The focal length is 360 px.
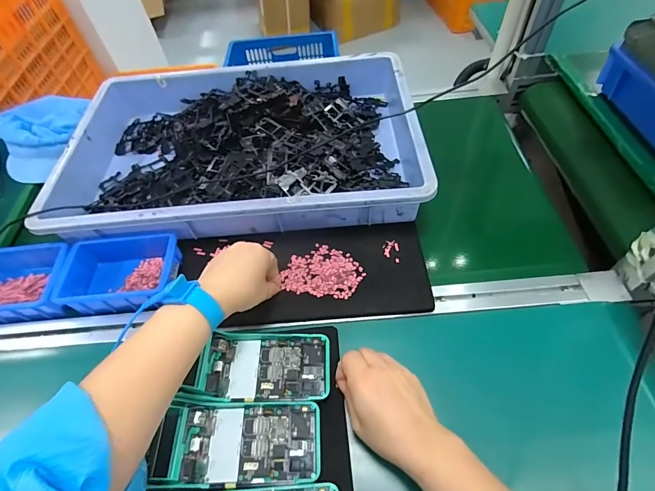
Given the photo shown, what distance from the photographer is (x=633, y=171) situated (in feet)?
1.781

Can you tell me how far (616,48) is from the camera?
557 mm

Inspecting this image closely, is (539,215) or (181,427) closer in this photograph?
(181,427)

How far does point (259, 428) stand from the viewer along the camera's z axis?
0.380m

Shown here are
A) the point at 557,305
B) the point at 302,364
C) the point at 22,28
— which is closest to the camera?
the point at 302,364

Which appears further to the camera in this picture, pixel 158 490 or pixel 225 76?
pixel 225 76

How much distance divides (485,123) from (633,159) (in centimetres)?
29.7

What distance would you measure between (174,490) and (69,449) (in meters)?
0.137

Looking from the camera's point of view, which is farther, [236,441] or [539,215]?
[539,215]

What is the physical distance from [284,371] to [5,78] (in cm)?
118.3

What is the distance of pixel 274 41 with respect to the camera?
1.529 metres

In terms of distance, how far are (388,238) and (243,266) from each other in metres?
0.225

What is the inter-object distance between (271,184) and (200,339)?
263 mm

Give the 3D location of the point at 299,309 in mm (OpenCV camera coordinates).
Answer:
(-36, 82, 465)

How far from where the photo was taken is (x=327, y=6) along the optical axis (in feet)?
6.488

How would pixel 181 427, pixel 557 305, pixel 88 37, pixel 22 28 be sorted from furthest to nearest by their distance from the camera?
pixel 88 37, pixel 22 28, pixel 557 305, pixel 181 427

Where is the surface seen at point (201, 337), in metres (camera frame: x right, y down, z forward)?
(-0.118, 0.086, 0.340)

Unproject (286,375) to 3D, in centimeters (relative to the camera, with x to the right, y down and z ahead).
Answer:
(-4.6, 14.6, 41.0)

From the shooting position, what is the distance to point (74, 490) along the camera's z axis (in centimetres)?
22.0

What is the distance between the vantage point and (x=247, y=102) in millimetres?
632

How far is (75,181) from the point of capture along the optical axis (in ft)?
1.886

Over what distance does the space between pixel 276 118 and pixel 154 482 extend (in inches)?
20.35

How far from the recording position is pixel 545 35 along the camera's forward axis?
61.3 centimetres
